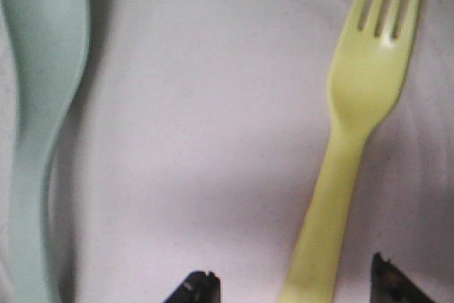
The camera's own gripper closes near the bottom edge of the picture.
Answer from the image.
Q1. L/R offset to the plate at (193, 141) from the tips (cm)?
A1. left 4 cm

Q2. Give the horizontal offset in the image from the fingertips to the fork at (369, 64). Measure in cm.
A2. right 3 cm

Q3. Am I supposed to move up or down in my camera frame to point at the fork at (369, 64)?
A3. up

